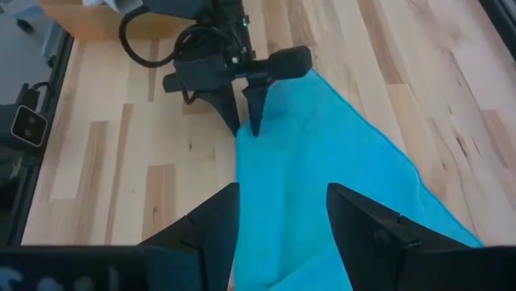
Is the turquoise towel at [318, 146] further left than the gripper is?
no

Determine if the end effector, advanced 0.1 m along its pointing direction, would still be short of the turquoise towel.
yes

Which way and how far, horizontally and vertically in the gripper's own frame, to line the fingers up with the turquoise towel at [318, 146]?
0.070 m right; 0.070 m down

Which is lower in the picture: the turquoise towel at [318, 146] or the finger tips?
the finger tips

